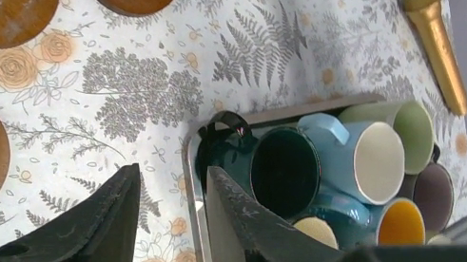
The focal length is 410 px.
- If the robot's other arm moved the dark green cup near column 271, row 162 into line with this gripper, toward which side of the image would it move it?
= left
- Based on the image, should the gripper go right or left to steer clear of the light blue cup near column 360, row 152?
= left
